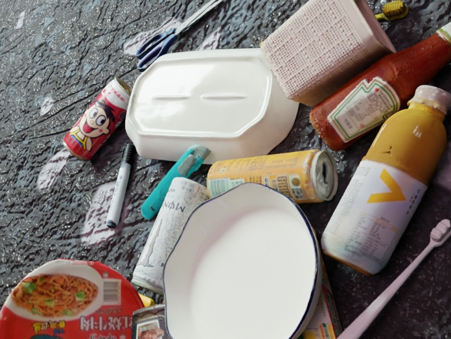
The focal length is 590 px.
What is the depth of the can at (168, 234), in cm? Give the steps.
Edges: (194, 180), (142, 287)
Physical size across the line of sight ≈ 14.9 cm
Size in the image = √((194 - 142)² + (287 - 180)²) = 119 px
Distance = focal length × physical size / size in the image = 590 × 14.9 / 119 = 73.9 cm
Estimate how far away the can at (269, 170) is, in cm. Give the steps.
Edges: (206, 184), (337, 174)
Physical size across the line of sight ≈ 15.2 cm
Size in the image = √((337 - 206)² + (184 - 174)²) = 131 px
Distance = focal length × physical size / size in the image = 590 × 15.2 / 131 = 68.5 cm
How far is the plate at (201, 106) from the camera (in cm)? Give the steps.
Edges: (125, 115), (299, 104)
Physical size across the line of sight ≈ 23.0 cm
Size in the image = √((299 - 125)² + (115 - 104)²) = 174 px
Distance = focal length × physical size / size in the image = 590 × 23.0 / 174 = 78.0 cm
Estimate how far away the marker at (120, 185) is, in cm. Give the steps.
Edges: (131, 142), (111, 228)
Physical size across the line of sight ≈ 13.1 cm
Size in the image = √((131 - 111)² + (228 - 142)²) = 88 px
Distance = focal length × physical size / size in the image = 590 × 13.1 / 88 = 87.8 cm
